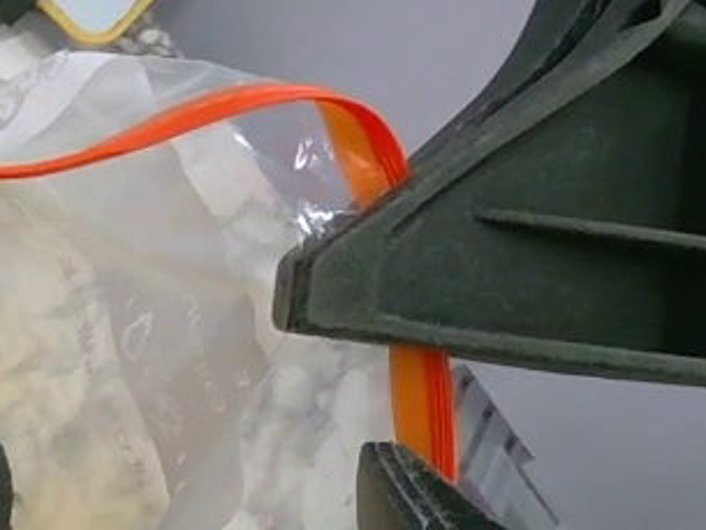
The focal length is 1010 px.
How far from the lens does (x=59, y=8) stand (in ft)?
1.75

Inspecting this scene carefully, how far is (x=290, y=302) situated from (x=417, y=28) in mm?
552

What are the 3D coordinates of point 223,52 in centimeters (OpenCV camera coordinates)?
(-9.5, -15.2, 72.8)

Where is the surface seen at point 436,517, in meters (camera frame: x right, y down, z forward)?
(0.009, 0.028, 0.110)

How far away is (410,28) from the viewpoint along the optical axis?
688mm

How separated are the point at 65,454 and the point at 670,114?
321 millimetres

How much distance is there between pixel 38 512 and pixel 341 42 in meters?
0.41

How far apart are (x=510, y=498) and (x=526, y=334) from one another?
0.60 metres

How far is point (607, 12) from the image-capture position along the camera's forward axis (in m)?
0.20

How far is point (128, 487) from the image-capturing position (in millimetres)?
451

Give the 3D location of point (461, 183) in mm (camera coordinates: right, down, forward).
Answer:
(17, -13, 173)

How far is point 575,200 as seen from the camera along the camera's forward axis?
0.18 m

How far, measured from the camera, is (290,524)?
0.53 metres

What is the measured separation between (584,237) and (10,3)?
42.8 cm

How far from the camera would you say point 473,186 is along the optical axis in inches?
6.84

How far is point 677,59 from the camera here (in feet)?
0.62

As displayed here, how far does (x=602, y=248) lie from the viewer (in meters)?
0.18
